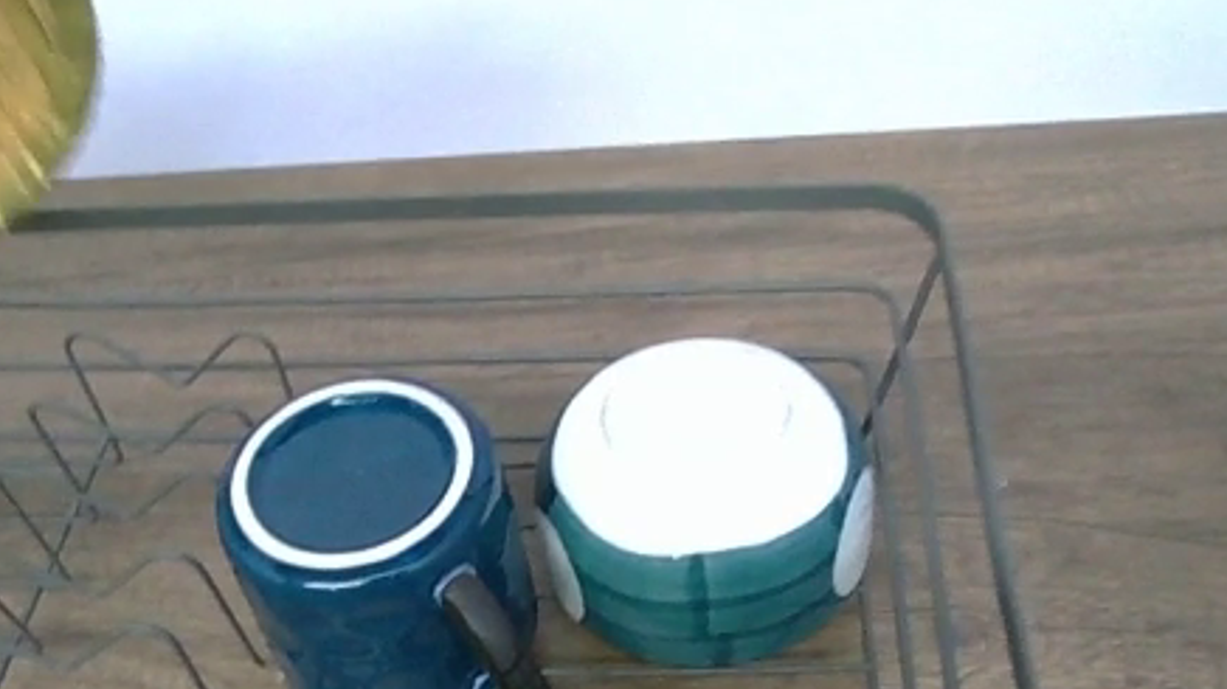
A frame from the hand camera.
### Suppose someone rolled the blue mug directly at the cup. Would it head toward the right or left of the photo?
Right.

### Pushing the blue mug leftward: does that bring it nearer the image centre?
No.

### Pushing it away from the image centre, which direction does the dish rack @ (980,636) go: left or right?
Right.

